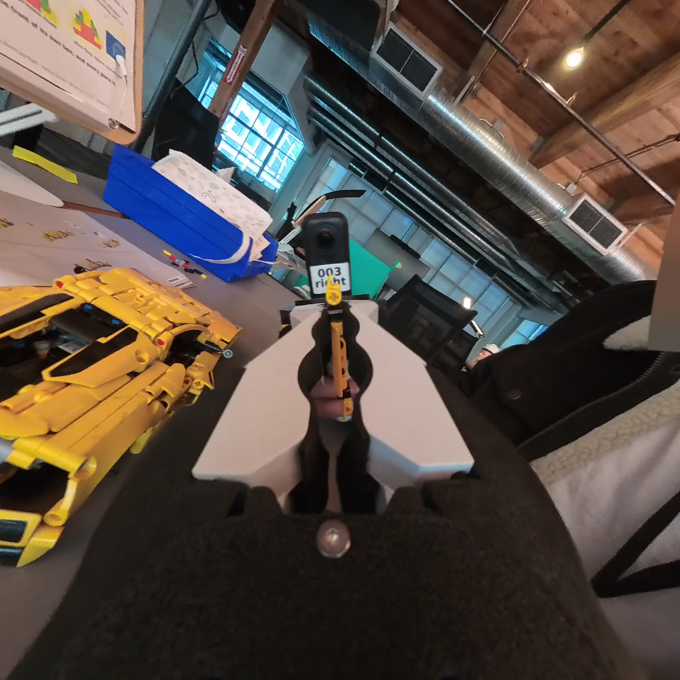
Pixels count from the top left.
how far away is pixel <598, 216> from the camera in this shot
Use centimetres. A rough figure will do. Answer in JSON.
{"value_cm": 307}
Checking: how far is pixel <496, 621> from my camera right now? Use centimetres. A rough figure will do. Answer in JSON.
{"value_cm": 4}
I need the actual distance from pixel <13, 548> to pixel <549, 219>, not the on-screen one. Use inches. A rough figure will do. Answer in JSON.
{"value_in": 174}
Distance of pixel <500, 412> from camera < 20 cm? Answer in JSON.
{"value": false}
